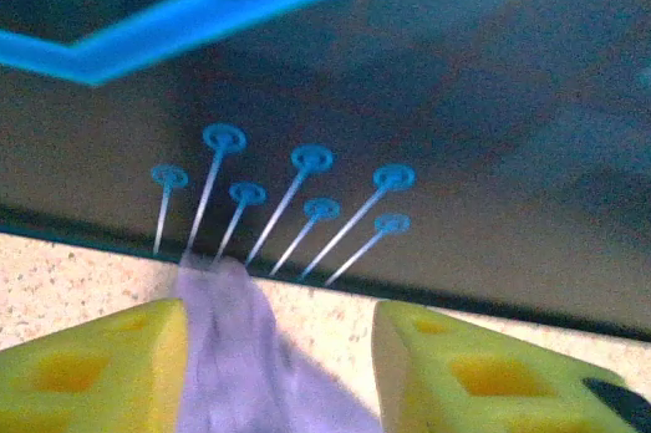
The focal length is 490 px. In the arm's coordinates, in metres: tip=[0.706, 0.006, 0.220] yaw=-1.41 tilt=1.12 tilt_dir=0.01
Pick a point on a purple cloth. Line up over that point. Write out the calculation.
Purple cloth: at (254, 393)
Spot straight below the gripper: (169, 426)
Gap right in the image ~ 0.042 m
Gap up in the image ~ 0.016 m
Image right, in the arm's axes = (cos(yaw), sin(yaw)) = (cos(-1.41), sin(-1.41)) = (0.160, -0.987)
Image up, in the arm's axes = (-sin(yaw), cos(yaw)) = (0.987, 0.160)
Move = gap right * image right + gap up * image up = 0.042 * (0.160, -0.987) + 0.016 * (0.987, 0.160) = (0.023, -0.039) m
Goal = tip + move = (0.706, 0.006) + (0.023, -0.039) = (0.729, -0.033) m
Length of the move = sqrt(0.023**2 + (-0.039)**2) = 0.045 m
Lined up before the move (within 0.02 m)? 0.045 >= 0.02, so no
